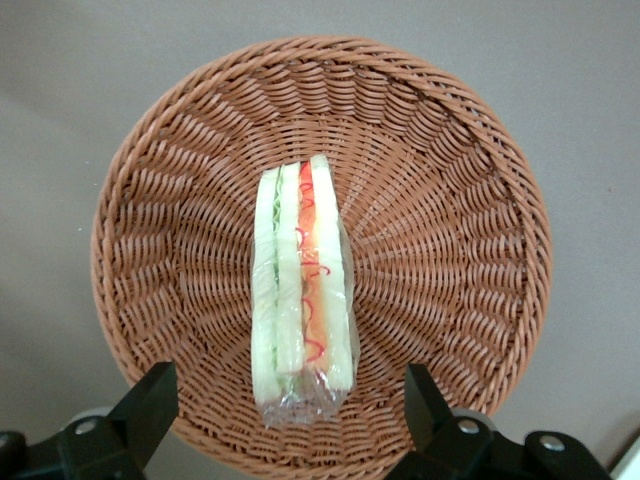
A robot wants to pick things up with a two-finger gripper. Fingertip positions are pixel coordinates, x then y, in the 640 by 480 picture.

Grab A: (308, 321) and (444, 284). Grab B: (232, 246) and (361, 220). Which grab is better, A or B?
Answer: B

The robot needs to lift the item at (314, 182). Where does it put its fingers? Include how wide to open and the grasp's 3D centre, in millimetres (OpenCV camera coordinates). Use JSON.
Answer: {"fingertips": [[233, 278], [364, 266]], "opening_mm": 72, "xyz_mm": [-13, 15, 211]}

